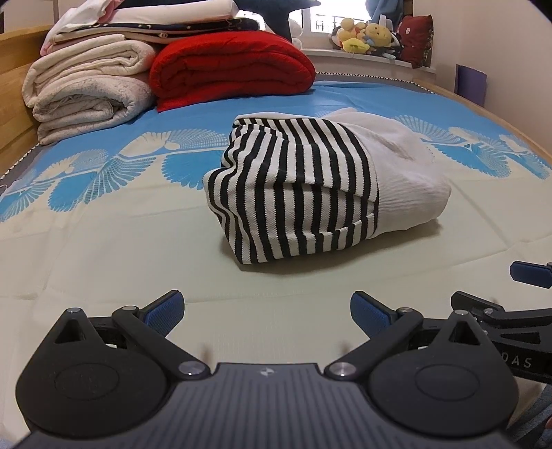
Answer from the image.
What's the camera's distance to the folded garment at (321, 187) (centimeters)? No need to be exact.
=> The depth is 23 cm.
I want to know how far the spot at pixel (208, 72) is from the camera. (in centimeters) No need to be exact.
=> Approximately 73 cm.
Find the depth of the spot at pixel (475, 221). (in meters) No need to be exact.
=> Roughly 0.30 m.
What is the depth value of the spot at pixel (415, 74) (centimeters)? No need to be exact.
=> Roughly 122 cm.
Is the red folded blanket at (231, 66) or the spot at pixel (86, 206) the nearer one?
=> The spot at pixel (86, 206) is closer.
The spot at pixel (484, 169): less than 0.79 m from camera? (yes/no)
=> yes
